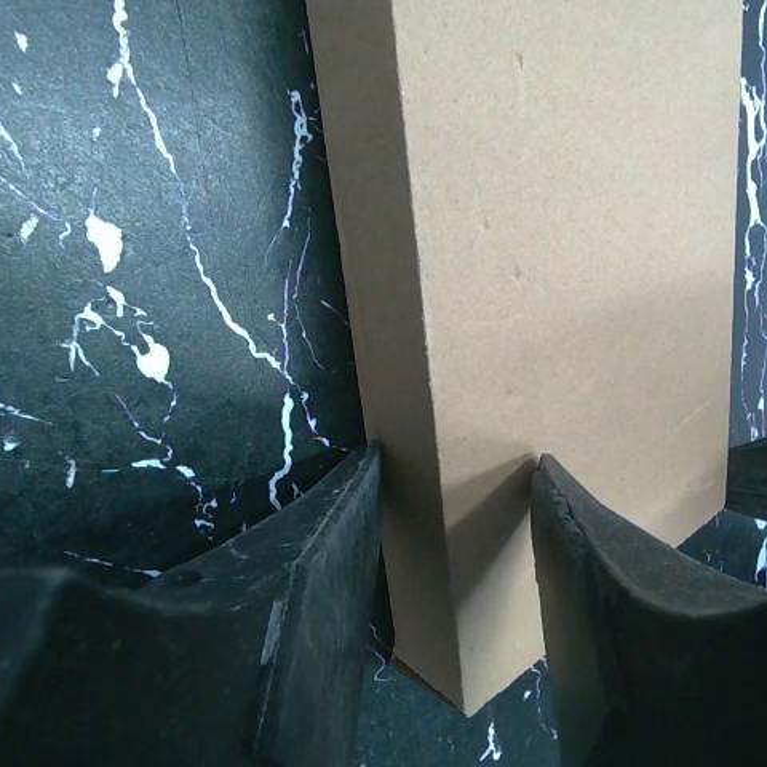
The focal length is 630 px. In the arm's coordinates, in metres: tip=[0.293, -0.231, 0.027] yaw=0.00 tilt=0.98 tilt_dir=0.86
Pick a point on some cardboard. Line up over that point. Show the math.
Cardboard: at (531, 152)
Spot straight below the gripper: (453, 467)
Offset right in the image ≈ 0.006 m
Offset up in the image ≈ 0.070 m
Image right, in the arm's axes = (cos(yaw), sin(yaw)) = (cos(0.00), sin(0.00)) = (1.000, 0.000)
Image up, in the arm's axes = (-sin(yaw), cos(yaw)) = (0.000, 1.000)
Move = offset right · image right + offset up · image up = 0.006 · (1.000, 0.000) + 0.070 · (0.000, 1.000) = (0.006, 0.070) m
Goal = tip + move = (0.293, -0.231) + (0.006, 0.070) = (0.299, -0.161) m
Length of the move = √(0.006² + 0.070²) = 0.070 m
Lined up before the move (within 0.02 m)? 0.070 ≥ 0.02, so no
